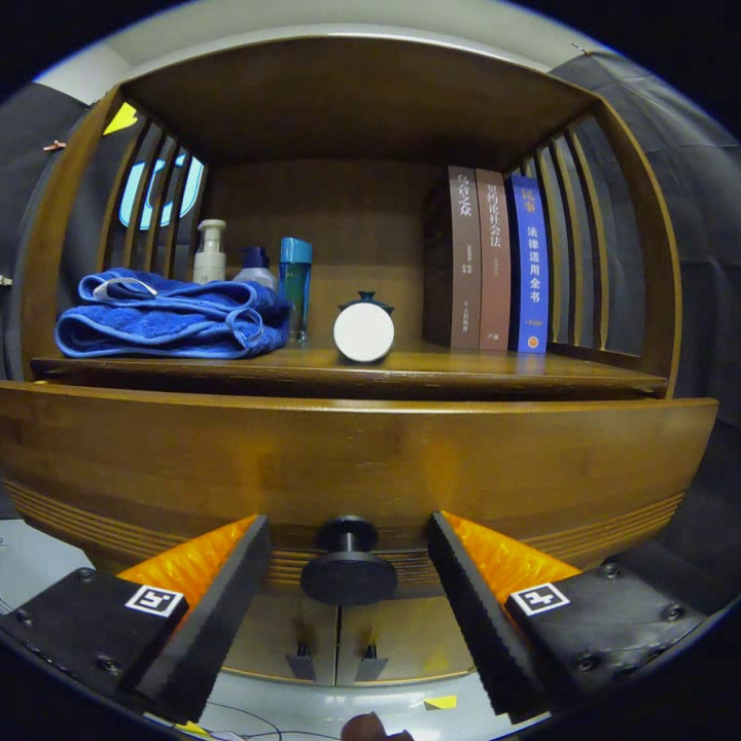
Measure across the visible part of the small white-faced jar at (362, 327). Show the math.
Physical span ≈ 3.8 cm
Endpoints: (332, 327), (394, 327)
Apparent span = 394 - 332 = 62 px
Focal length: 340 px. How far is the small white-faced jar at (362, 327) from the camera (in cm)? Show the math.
Distance from the camera = focal length * physical span / apparent span = 340 * 3.8 / 62 = 20.8 cm
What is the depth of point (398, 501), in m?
0.14
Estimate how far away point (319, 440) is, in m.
0.14
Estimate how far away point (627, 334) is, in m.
0.64
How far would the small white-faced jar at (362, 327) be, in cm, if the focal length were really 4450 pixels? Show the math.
Distance from the camera = focal length * physical span / apparent span = 4450 * 3.8 / 62 = 272.7 cm
